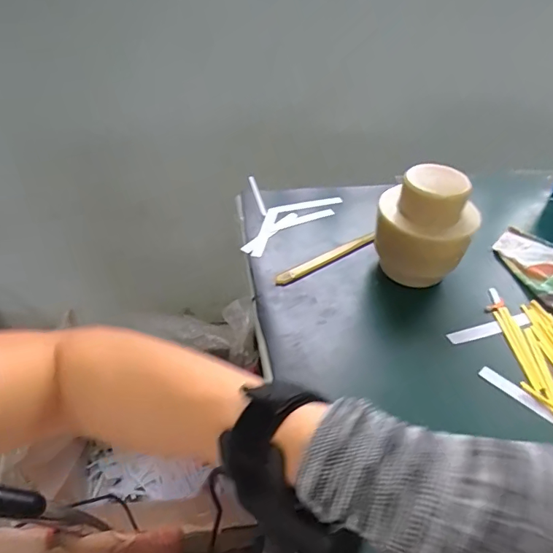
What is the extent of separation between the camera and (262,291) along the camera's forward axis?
540 mm

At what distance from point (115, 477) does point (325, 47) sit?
124.2 centimetres

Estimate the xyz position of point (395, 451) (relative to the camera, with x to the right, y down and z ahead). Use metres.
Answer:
(0.046, 0.068, 0.177)

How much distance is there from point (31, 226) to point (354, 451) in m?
1.380

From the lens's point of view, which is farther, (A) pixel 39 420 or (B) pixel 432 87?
(B) pixel 432 87

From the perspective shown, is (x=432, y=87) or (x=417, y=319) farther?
(x=432, y=87)

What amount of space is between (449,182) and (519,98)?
137.5 cm

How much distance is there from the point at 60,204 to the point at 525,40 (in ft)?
4.996

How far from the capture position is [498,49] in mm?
1456

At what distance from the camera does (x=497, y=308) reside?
0.530 meters

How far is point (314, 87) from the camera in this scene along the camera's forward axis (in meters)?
1.393

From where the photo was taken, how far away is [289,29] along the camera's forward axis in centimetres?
118.3

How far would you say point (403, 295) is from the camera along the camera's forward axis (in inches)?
21.67

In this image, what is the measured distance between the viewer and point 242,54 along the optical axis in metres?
1.174

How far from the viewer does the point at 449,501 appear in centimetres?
15.7

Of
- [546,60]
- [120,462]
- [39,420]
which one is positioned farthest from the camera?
[546,60]

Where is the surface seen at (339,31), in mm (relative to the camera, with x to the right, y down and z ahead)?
(173, -672, 1243)

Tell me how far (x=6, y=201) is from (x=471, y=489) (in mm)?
1359

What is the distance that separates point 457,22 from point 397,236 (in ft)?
3.686

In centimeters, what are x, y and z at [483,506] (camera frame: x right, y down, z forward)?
(6.9, 7.7, 15.1)

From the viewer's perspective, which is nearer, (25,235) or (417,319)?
(417,319)

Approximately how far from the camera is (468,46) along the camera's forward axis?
1409 mm

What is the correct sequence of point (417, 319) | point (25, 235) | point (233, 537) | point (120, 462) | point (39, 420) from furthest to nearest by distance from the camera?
point (25, 235)
point (120, 462)
point (233, 537)
point (417, 319)
point (39, 420)
